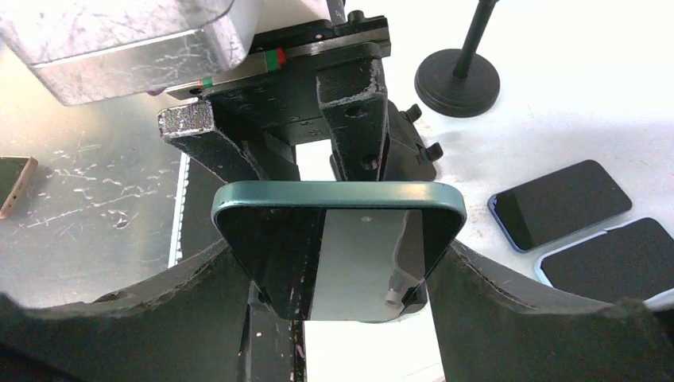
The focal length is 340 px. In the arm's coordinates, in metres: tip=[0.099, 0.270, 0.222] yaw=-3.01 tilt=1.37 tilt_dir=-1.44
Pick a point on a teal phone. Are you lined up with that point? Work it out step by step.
Teal phone: pixel (340, 243)
Spot straight below the gripper: (346, 310)
Offset right in the picture: about 0.001 m
Offset up in the picture: about -0.019 m (measured in the arm's xy plane; from this camera angle, the point appears above the landing spot)
Picture right, in the arm's axes = (cos(yaw), sin(yaw)) = (cos(-3.01), sin(-3.01)) = (-0.991, -0.131)
Picture up, in the arm's axes = (-sin(yaw), cos(yaw)) = (0.131, -0.991)
Move = offset right * picture right + offset up * picture up = 0.001 * (-0.991, -0.131) + (-0.019) * (0.131, -0.991) = (-0.003, 0.019) m
Target = tip + move = (0.099, 0.270) + (-0.003, 0.019) = (0.096, 0.289) m
Distance to move = sqrt((-0.003)^2 + 0.019^2) = 0.019 m
Lined up (within 0.02 m)? 0.019 < 0.02, so yes
